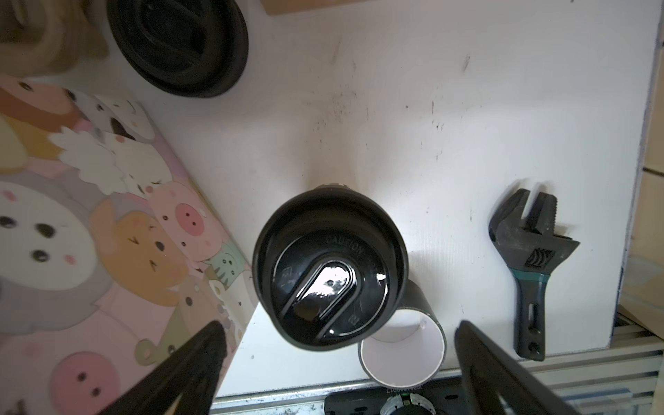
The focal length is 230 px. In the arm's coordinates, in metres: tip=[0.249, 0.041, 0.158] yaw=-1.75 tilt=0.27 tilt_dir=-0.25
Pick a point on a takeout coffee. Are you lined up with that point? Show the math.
Takeout coffee: at (329, 273)
Where the gripper would land: (336, 298)
Error right in the picture ≈ -0.003 m
Error up in the picture ≈ 0.013 m
Picture right, in the arm's axes = (cos(yaw), sin(yaw)) = (cos(-1.75), sin(-1.75)) = (-0.178, -0.984)
Picture up, in the arm's axes = (-sin(yaw), cos(yaw)) = (0.984, -0.178)
Move = error right × picture right + error up × picture up = -0.003 × (-0.178, -0.984) + 0.013 × (0.984, -0.178) = (0.013, 0.001) m
New position = tip + move = (0.249, 0.041) + (0.013, 0.001) = (0.262, 0.042) m
Length of the move = √(0.013² + 0.001²) = 0.013 m
Lined up (within 0.02 m)? 0.013 < 0.02, so yes
